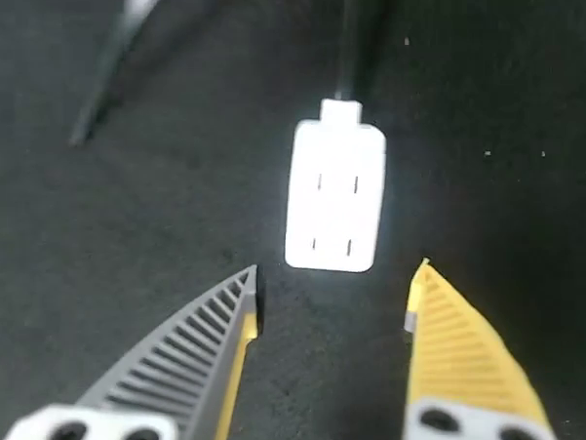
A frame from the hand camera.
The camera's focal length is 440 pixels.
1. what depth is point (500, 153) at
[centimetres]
15.7 centimetres
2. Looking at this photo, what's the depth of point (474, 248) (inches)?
6.6 inches
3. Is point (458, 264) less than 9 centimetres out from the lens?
No
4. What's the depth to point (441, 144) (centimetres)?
15.7 centimetres
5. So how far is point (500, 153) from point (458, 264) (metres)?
0.043 metres
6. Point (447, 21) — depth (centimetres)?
14.5 centimetres
